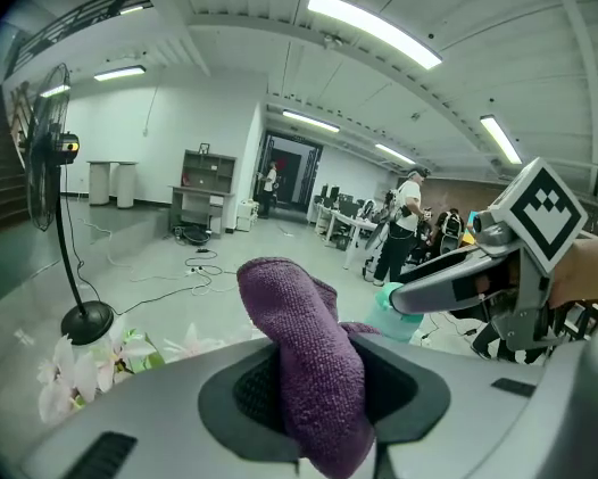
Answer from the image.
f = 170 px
1. Range to point (312, 192)? Tell me briefly.
16.5 feet.
2. Depth-wise, point (232, 196) or point (388, 175): which comes first? Answer in a sentence.
That would be point (232, 196).
3. quick q: point (406, 120) under 4 feet from the cam? (yes/no)
no
